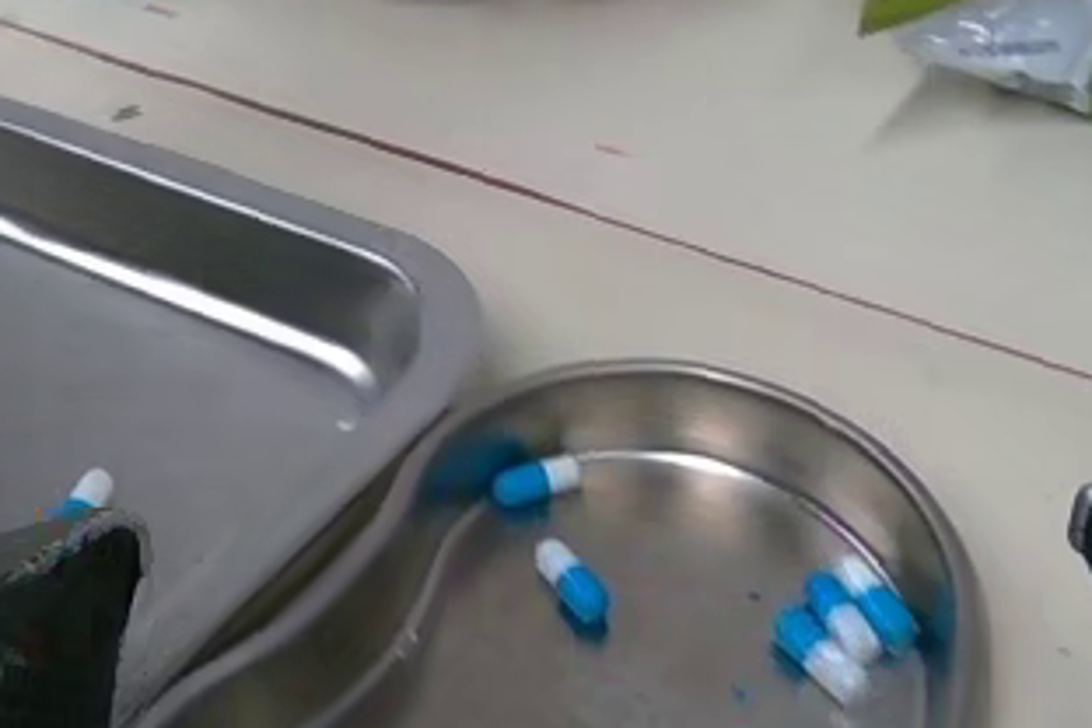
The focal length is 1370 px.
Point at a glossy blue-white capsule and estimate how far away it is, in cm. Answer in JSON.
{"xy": [572, 582], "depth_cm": 25.9}
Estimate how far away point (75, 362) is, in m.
0.330
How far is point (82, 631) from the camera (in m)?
0.088
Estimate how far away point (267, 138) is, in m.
0.403
